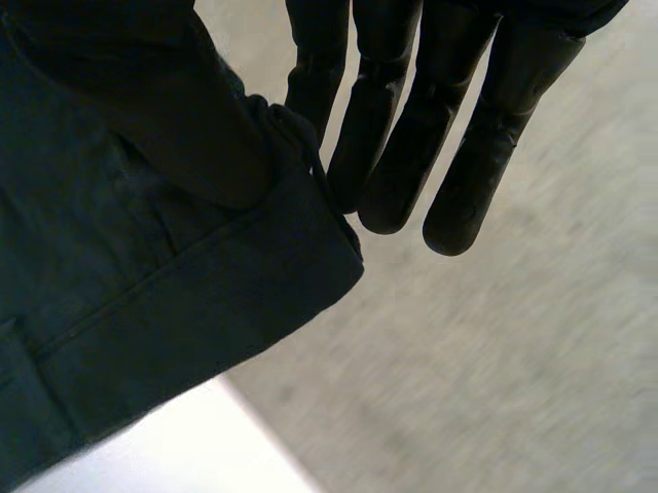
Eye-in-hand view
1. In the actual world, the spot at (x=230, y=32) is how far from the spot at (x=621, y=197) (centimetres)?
78.0
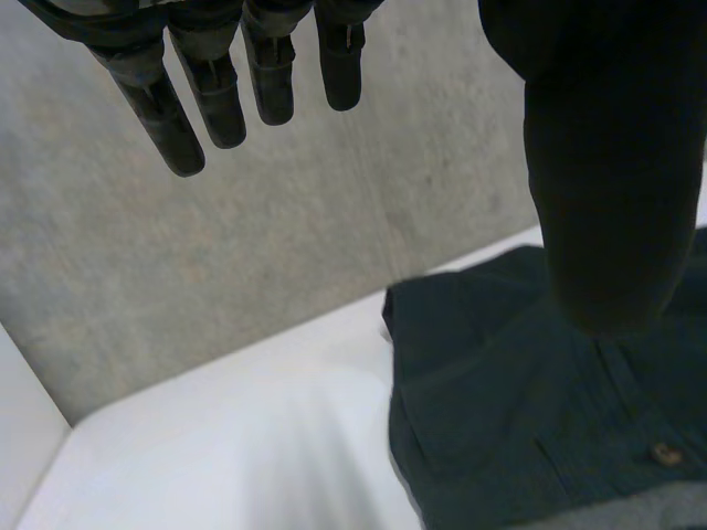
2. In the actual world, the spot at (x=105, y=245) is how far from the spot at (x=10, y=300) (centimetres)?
14.9
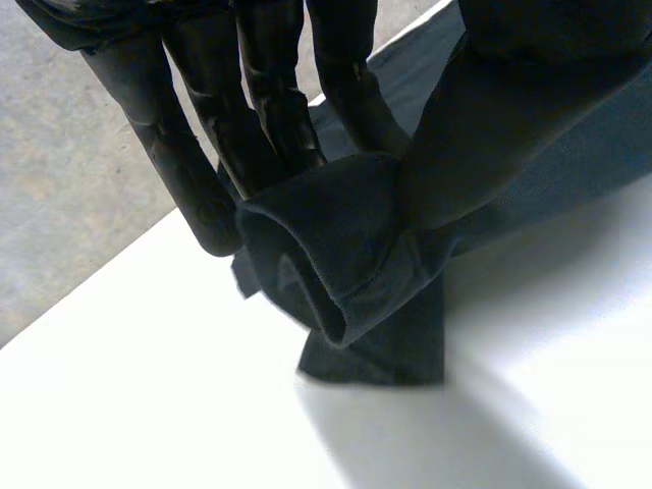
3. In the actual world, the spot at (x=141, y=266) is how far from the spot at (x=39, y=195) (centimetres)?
18.9
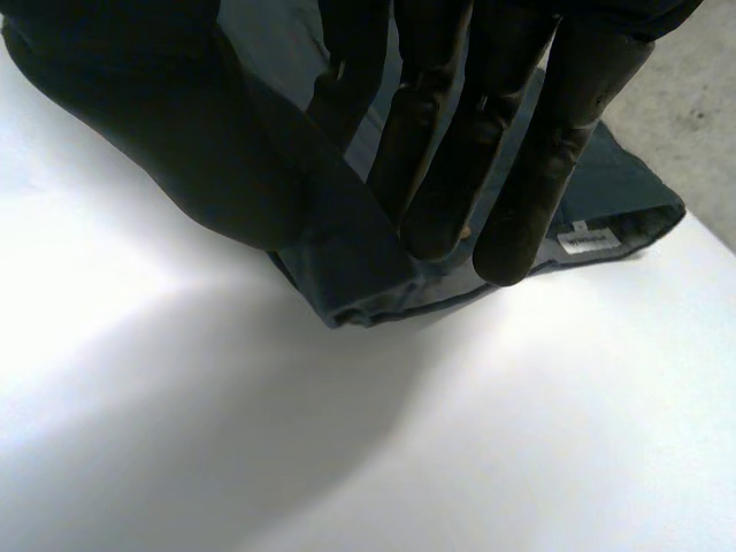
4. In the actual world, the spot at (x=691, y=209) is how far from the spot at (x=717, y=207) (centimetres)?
2.4
